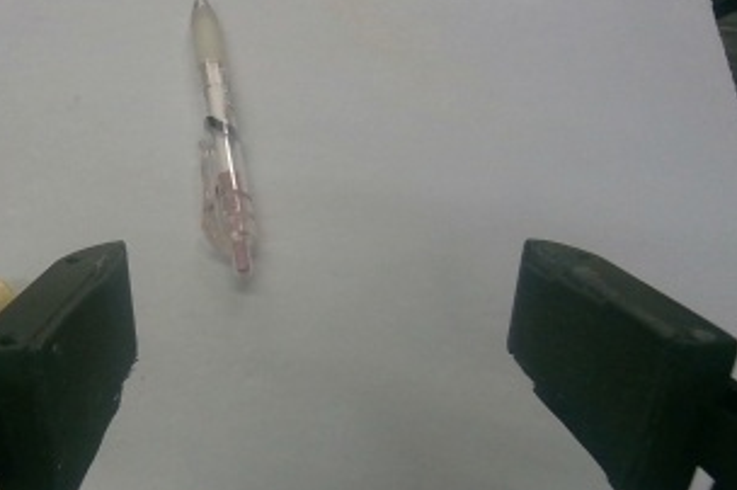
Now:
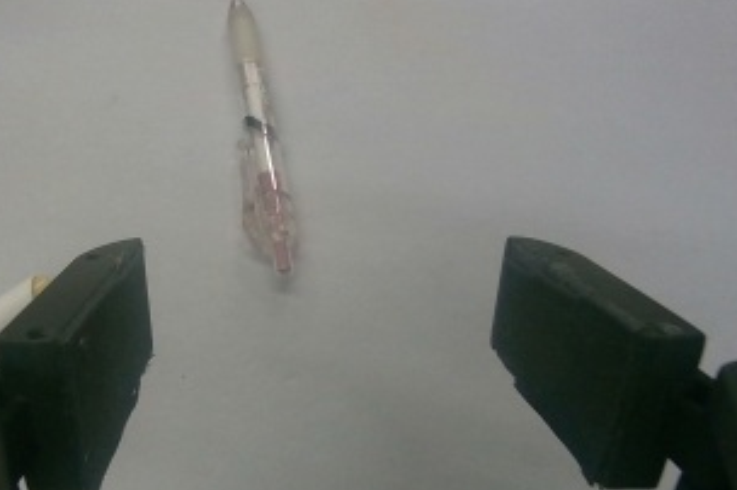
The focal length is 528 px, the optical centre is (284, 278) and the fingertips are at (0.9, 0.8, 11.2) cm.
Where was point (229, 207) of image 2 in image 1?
[189, 207]
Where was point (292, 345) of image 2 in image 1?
[251, 345]
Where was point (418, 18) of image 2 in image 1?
[383, 19]
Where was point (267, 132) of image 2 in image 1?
[228, 133]
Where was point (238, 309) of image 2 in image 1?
[197, 309]
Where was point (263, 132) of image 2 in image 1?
[224, 132]
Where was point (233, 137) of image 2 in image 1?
[195, 136]
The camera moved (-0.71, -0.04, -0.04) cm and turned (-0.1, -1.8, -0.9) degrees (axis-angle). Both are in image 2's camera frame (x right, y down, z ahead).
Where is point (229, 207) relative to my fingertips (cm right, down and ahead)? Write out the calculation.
In image 1: (189, 207)
Lens distortion: small
Corrected for the turn = (189, 207) rotated by (0.1, 1.8, 0.9) degrees = (207, 205)
Parallax in x = 207 - 229 = -22 px
Pixels from centre = 207 - 284 = -77 px
Depth = (focal length × move right - pixels from centre × move ahead) / parallax = (528 × (-0.71) - (-77) × (-0.04)) / (-22) = (-374.88 - 3.08) / (-22) = -377.96 / (-22) = 17.2 cm
Right of the camera = (x - centre x) × depth / focal length = (229 - 284) × 17.2 / 528 = -1.8 cm
Down from the camera = (y - centre y) × depth / focal length = (207 - 278) × 17.2 / 528 = -2.3 cm
Offset = (right, down, depth) - fingertips = (-1.8, -2.3, 17.2) - (0.9, 0.8, 11.2) = (-2.7, -3.1, 6.0) cm
Would closing now pinch that exact spot? no
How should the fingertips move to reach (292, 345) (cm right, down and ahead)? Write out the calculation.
In image 1: (251, 345)
Lens distortion: small
Corrected for the turn = (251, 345) rotated by (0.1, 1.8, 0.9) degrees = (267, 344)
Parallax in x = 267 - 292 = -25 px
Pixels from centre = 267 - 284 = -17 px
Depth = (focal length × move right - pixels from centre × move ahead) / parallax = (528 × (-0.71) - (-17) × (-0.04)) / (-25) = (-374.88 - 0.68) / (-25) = -375.56 / (-25) = 15.0 cm
Right of the camera = (x - centre x) × depth / focal length = (292 - 284) × 15.0 / 528 = 0.2 cm
Down from the camera = (y - centre y) × depth / focal length = (345 - 278) × 15.0 / 528 = 1.9 cm
Offset = (right, down, depth) - fingertips = (0.2, 1.9, 15.0) - (0.9, 0.8, 11.2) = (-0.7, 1.1, 3.8) cm
Would closing now pinch that exact spot? no
